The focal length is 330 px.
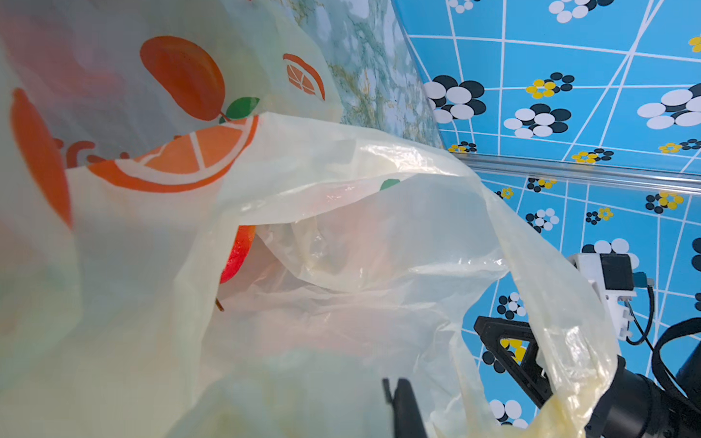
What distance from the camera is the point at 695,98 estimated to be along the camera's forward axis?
474 mm

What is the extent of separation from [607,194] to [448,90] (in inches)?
18.19

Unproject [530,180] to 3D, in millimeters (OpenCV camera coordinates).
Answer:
(480, -95, 811)

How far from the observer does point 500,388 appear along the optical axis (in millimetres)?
718

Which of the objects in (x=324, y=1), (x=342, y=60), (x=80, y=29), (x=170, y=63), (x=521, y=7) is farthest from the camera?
(x=521, y=7)

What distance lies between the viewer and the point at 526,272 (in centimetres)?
16.9

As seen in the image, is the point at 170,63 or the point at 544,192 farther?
the point at 544,192

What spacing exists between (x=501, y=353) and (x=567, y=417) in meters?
0.135

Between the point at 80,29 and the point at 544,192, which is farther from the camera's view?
the point at 544,192

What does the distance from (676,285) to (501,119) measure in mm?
499

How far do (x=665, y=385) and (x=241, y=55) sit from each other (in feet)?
1.295

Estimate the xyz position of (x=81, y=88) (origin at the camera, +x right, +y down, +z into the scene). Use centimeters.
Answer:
(-11.7, -5.4, 15.8)

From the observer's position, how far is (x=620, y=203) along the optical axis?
2.304 ft

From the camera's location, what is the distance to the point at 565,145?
69.9 cm

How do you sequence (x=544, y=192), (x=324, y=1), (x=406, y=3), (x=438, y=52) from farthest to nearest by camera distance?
(x=544, y=192) → (x=438, y=52) → (x=406, y=3) → (x=324, y=1)

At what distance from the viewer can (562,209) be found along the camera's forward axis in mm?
758

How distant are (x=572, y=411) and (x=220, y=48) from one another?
275 mm

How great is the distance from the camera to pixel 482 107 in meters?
0.685

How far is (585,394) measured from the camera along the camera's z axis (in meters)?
0.165

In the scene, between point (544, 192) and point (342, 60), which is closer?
point (342, 60)

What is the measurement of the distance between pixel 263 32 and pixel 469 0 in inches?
16.05

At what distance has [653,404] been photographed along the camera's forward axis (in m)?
0.227

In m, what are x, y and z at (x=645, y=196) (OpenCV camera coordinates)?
(0.692, -0.047, 0.683)
